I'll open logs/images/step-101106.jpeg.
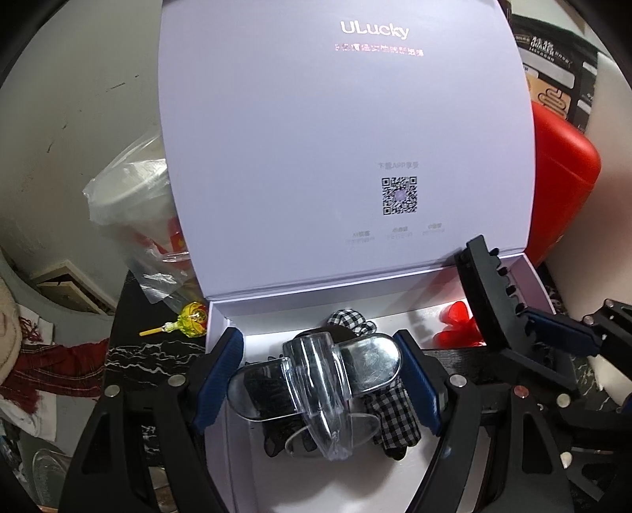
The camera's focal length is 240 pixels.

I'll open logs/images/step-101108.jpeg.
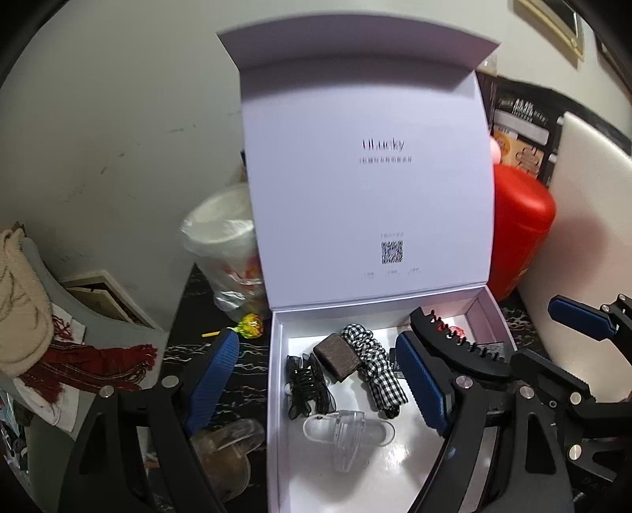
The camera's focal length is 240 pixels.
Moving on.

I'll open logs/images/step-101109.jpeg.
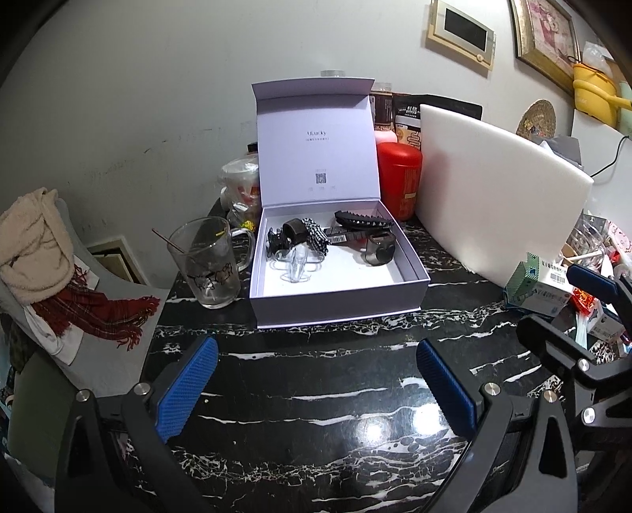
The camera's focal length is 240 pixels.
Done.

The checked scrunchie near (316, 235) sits 39 centimetres from the camera.
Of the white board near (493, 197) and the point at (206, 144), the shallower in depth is the white board near (493, 197).
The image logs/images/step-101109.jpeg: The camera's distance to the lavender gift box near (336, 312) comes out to 30 centimetres.
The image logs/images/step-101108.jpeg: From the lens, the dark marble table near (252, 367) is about 24 centimetres away.
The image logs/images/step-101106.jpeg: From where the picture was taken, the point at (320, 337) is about 10 centimetres away.
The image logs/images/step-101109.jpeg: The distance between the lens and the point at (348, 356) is 27 centimetres.
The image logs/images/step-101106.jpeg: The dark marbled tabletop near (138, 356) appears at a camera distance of 17 centimetres.
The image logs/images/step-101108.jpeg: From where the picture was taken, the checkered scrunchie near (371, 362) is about 20 centimetres away.
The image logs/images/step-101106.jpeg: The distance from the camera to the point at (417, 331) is 16 centimetres.
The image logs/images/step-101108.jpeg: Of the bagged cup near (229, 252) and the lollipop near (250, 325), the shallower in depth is the bagged cup.
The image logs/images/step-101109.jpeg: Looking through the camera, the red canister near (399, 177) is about 42 centimetres away.
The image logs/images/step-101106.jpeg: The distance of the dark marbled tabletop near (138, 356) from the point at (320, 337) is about 19 centimetres.
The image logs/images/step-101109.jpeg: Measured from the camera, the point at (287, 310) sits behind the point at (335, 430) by 8 centimetres.
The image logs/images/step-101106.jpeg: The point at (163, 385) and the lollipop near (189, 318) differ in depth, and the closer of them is the point at (163, 385).
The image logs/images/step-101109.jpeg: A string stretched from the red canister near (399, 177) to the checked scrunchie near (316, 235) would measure 20 centimetres.
